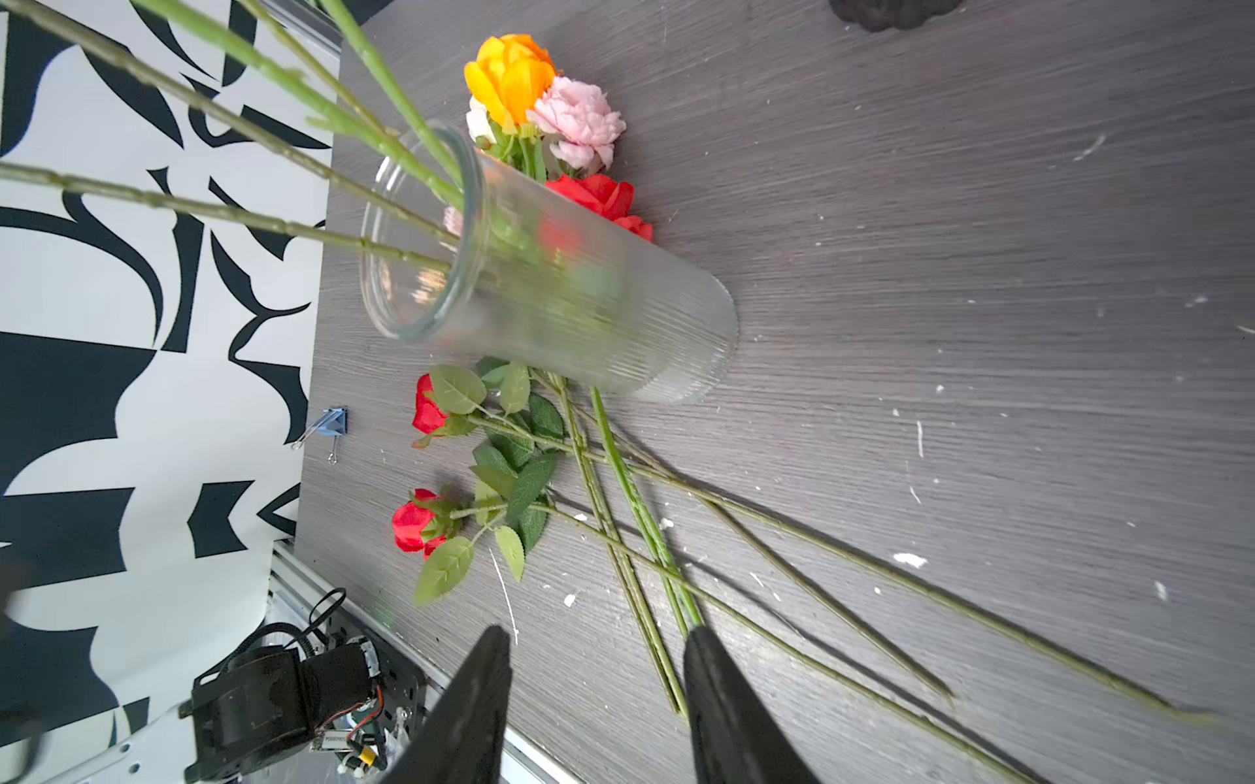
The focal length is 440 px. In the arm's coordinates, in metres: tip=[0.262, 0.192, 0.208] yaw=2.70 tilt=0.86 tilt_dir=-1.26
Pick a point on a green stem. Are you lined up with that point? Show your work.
Green stem: at (686, 611)
Where the gripper would land if lowered straight down: (811, 524)
Offset right in the picture ≈ -0.079 m
Offset up in the picture ≈ -0.058 m
Picture right, in the arm's axes = (cos(yaw), sin(yaw)) = (cos(2.70), sin(2.70)) = (-0.904, 0.427)
Picture up, in the arm's axes = (-sin(yaw), cos(yaw)) = (-0.427, -0.904)
Move = offset right · picture right + offset up · picture up = -0.079 · (-0.904, 0.427) + (-0.058) · (-0.427, -0.904) = (0.096, 0.019) m
Goal = tip + move = (0.262, 0.192) + (0.096, 0.019) = (0.358, 0.211) m
Distance to move = √(0.096² + 0.019²) = 0.098 m
Lined up (within 0.02 m)? 0.098 ≥ 0.02, so no
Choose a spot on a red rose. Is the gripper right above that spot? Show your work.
Red rose: at (412, 518)
Where the gripper would land if lowered straight down: (811, 524)
Offset right in the picture ≈ -0.321 m
Offset up in the picture ≈ -0.017 m
Picture right, in the arm's axes = (cos(yaw), sin(yaw)) = (cos(2.70), sin(2.70)) = (-0.904, 0.427)
Picture up, in the arm's axes = (-sin(yaw), cos(yaw)) = (-0.427, -0.904)
Move = offset right · picture right + offset up · picture up = -0.321 · (-0.904, 0.427) + (-0.017) · (-0.427, -0.904) = (0.297, -0.122) m
Goal = tip + move = (0.262, 0.192) + (0.297, -0.122) = (0.559, 0.070) m
Distance to move = √(0.297² + (-0.122)²) = 0.321 m
Lined up (within 0.02 m)? 0.321 ≥ 0.02, so no
